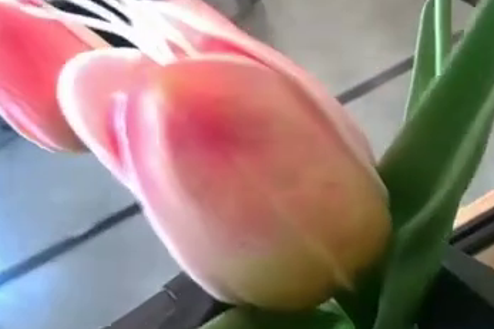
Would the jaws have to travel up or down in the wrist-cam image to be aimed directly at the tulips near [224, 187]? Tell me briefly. Should be up.
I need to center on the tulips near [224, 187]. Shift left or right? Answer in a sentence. Pretty sure it's left.
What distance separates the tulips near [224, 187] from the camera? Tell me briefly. Somewhere near 0.07 m.
